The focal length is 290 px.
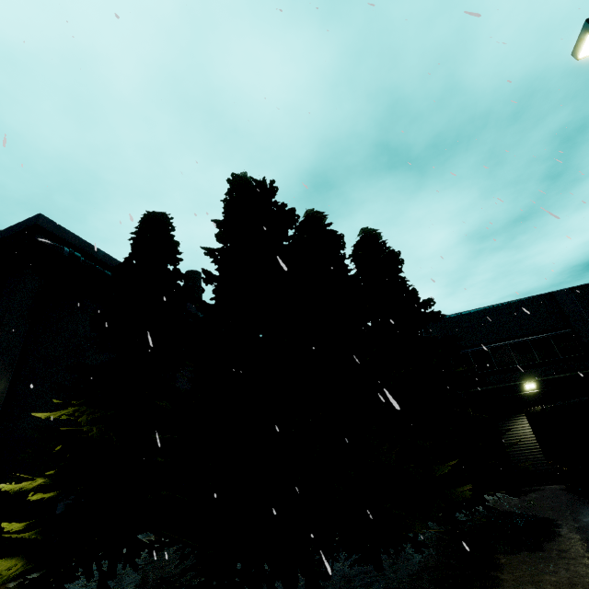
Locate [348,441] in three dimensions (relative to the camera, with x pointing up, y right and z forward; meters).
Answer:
(-4.19, 1.54, 8.41)

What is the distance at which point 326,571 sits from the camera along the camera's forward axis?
714 centimetres

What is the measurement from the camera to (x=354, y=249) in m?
16.9

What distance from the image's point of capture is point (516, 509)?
11.9m

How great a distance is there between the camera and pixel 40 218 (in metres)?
15.7

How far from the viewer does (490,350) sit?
62.5ft

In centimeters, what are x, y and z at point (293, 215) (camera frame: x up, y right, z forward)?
(336, -6, 1259)

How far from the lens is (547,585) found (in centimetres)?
616

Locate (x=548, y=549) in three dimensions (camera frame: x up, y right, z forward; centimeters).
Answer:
(-680, 675, 784)

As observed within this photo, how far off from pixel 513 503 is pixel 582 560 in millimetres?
6935

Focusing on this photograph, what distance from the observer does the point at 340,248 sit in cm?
1212

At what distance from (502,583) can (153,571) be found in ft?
35.9

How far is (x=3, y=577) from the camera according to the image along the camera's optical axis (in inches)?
348

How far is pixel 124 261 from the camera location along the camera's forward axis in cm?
1472
